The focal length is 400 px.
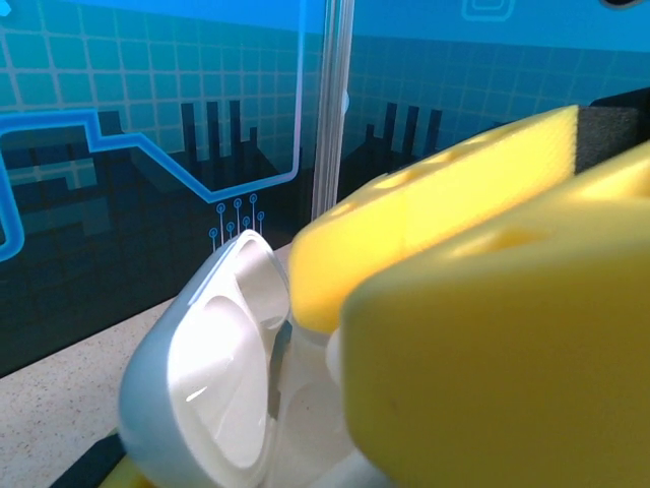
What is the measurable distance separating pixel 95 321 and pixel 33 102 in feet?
0.950

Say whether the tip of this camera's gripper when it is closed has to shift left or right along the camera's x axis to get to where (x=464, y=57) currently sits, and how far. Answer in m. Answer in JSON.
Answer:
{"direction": "right", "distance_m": 0.219}

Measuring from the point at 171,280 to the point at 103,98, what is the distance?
281 mm

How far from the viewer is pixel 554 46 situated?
546 mm

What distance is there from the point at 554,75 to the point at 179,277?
0.637m

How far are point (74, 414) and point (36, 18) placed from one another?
1.356ft

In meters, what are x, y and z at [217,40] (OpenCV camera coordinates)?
(-0.153, -0.290, 0.560)

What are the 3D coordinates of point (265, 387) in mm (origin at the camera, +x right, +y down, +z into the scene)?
(-11, 27, 74)

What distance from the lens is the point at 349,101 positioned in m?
0.767

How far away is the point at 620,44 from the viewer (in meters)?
0.503

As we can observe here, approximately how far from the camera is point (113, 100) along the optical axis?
47.4 cm

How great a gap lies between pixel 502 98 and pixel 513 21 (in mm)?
104

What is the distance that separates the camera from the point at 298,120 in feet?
2.446

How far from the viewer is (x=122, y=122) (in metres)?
0.491

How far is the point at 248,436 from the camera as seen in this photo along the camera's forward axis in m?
0.068

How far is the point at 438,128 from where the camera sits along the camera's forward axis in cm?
68.1

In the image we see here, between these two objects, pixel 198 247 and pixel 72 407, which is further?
pixel 198 247

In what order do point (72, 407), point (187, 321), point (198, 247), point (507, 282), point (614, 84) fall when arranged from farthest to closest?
point (198, 247) → point (614, 84) → point (72, 407) → point (187, 321) → point (507, 282)

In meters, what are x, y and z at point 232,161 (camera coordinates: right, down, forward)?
(-0.152, -0.135, 0.649)

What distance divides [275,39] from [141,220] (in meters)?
0.359

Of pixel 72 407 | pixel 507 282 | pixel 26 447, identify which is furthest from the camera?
pixel 72 407

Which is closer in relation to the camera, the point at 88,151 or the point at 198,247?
the point at 88,151

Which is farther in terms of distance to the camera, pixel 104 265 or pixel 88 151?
pixel 104 265

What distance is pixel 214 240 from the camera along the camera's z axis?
674 mm

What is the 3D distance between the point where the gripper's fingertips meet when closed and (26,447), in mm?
452

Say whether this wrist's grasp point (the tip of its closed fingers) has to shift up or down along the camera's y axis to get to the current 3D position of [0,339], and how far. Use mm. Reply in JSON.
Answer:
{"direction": "down", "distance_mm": 77}

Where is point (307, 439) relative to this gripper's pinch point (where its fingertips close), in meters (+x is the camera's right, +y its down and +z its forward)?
(-0.004, -0.001, -0.027)
